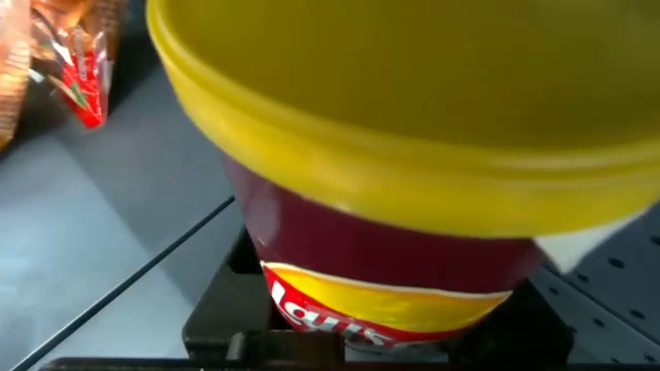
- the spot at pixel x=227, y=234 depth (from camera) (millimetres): 262
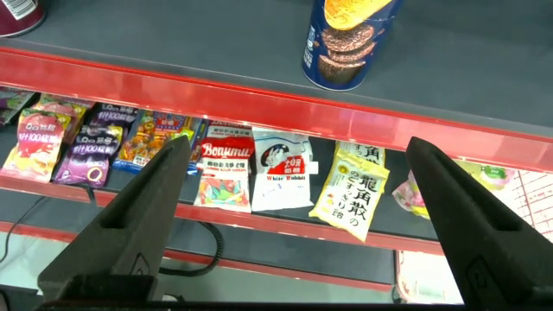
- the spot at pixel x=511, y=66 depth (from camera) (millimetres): 323
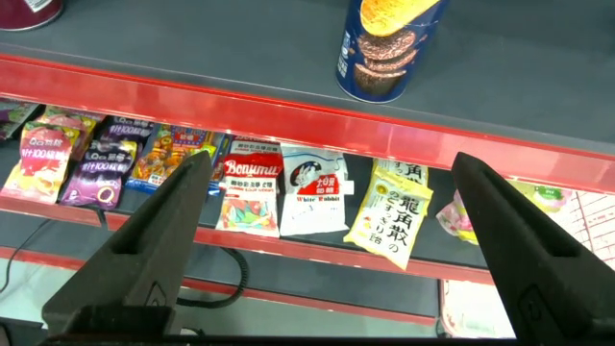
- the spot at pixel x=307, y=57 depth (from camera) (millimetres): 300
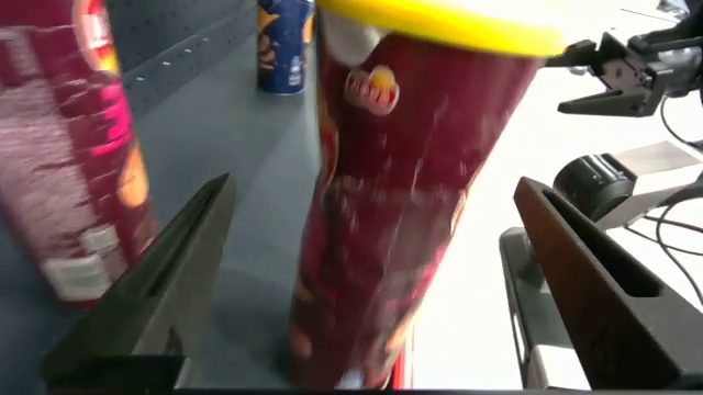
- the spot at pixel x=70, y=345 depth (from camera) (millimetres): 66
